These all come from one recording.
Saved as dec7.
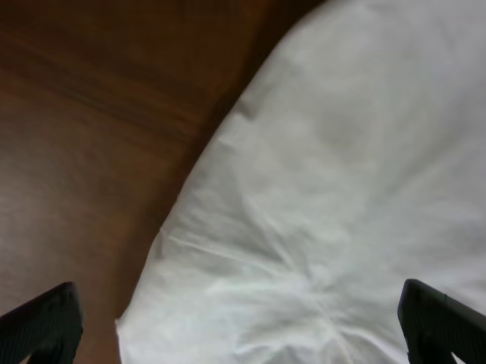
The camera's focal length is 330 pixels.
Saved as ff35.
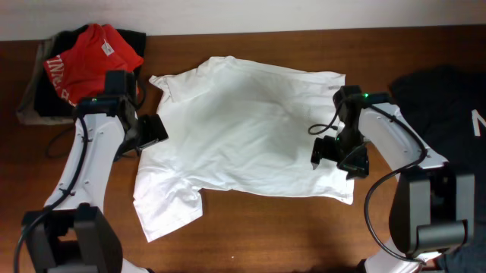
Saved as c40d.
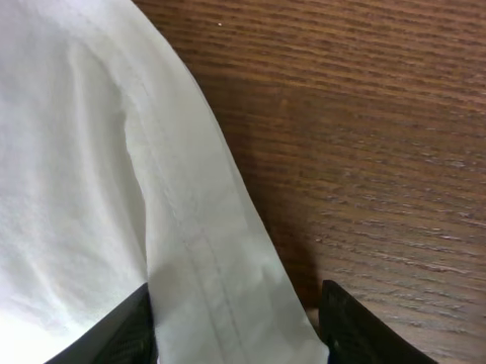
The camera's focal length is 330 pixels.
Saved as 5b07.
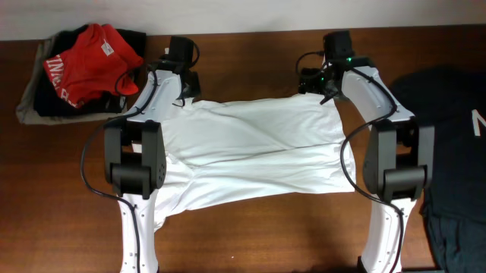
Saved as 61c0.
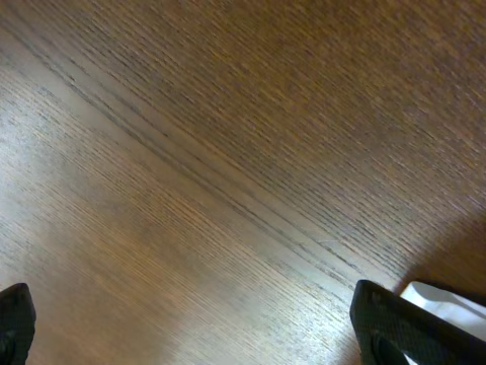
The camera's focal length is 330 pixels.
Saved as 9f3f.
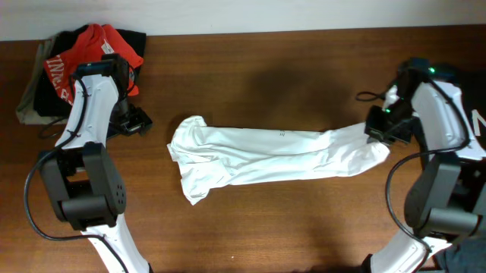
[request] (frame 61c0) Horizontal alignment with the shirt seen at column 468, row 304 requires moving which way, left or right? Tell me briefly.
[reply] Confirmed: right.
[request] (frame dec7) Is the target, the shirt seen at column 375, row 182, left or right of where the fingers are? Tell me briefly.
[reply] Right, no doubt.
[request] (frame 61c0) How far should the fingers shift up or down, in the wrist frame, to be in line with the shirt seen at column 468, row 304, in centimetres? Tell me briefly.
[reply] A correction of 4.6 cm down.
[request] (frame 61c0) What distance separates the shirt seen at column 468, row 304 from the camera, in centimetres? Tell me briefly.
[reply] Roughly 15.3 cm from the viewpoint.
